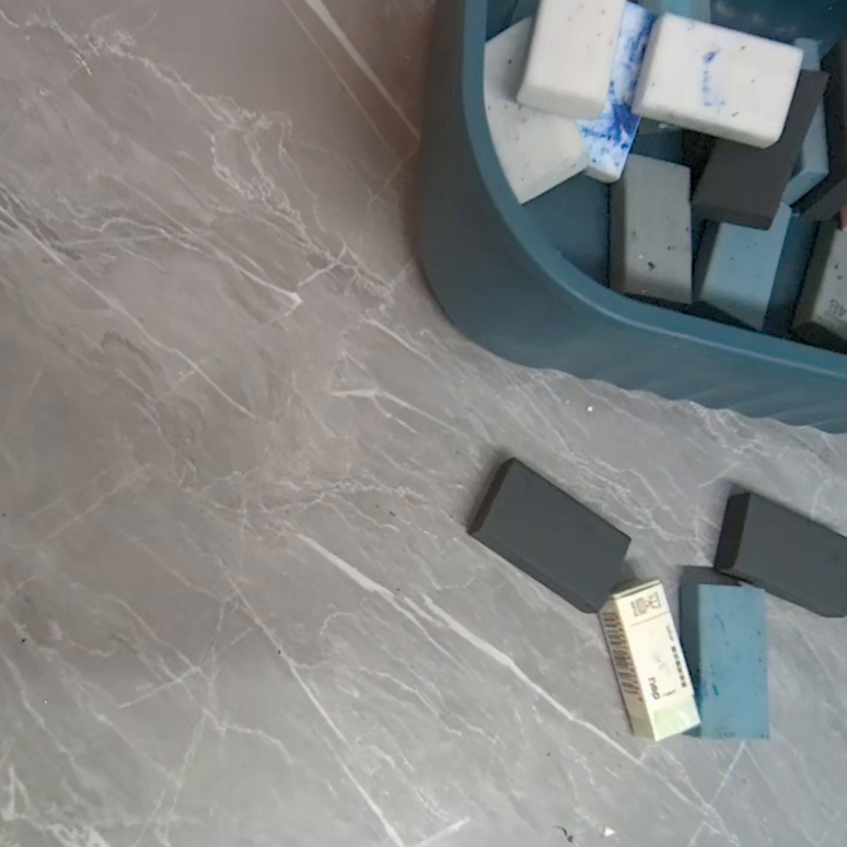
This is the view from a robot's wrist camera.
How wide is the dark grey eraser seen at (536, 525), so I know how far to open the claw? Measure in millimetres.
26 millimetres
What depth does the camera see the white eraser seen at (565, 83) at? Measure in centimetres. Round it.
21 centimetres
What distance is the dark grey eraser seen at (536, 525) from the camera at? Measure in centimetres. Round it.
22 centimetres
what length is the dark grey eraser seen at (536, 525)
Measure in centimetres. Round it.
5 centimetres
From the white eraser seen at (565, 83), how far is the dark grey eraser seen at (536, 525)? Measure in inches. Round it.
5 inches
